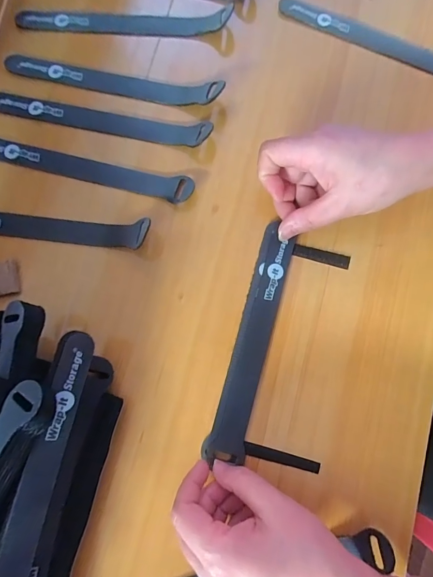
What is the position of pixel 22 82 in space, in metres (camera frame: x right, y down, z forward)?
(-0.181, -0.193, 0.356)

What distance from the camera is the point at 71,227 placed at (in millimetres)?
315

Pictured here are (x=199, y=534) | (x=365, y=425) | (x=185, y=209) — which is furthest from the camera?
(x=185, y=209)

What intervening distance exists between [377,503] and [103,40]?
1.572 ft

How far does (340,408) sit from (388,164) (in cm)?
17.9

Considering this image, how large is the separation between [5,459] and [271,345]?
186 mm

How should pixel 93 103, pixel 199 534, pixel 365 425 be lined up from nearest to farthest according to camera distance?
pixel 199 534
pixel 365 425
pixel 93 103

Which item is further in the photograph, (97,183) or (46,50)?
(46,50)

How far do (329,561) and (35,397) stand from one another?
0.194 meters

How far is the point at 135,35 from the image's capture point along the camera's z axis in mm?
360

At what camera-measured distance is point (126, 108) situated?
13.27 inches

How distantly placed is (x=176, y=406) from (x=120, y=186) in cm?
19.5

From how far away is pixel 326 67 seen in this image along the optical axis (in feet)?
1.103

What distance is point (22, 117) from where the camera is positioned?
348 mm

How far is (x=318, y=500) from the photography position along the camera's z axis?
24.9 centimetres

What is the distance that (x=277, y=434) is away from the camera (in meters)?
0.261

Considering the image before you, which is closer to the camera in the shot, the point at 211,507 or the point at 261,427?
the point at 211,507

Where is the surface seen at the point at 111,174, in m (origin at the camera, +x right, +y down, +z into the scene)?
(-0.091, -0.099, 0.321)

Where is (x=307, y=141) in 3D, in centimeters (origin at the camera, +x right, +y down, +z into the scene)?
(6.4, -10.1, 24.4)

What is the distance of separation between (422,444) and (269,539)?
14.6cm

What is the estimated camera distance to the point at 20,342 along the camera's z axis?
0.248m

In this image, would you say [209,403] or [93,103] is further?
[93,103]

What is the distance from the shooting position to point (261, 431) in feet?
0.864
